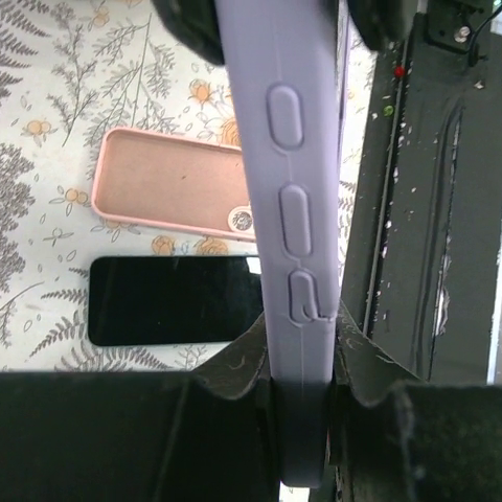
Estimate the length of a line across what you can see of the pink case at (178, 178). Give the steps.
Physical size ≈ 7.7 cm
Opposite edges: (171, 228), (185, 138)
Apparent size = √((185 − 171)² + (228 − 138)²) = 91 px
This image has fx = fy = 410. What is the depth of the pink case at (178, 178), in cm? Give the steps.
Depth = focal length × physical size / apparent size = 410 × 7.7 / 91 = 34.7 cm
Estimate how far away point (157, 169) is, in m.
0.333
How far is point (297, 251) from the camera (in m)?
0.064
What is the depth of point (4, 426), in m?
0.031
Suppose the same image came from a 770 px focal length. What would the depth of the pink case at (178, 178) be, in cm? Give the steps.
Depth = focal length × physical size / apparent size = 770 × 7.7 / 91 = 65.2 cm
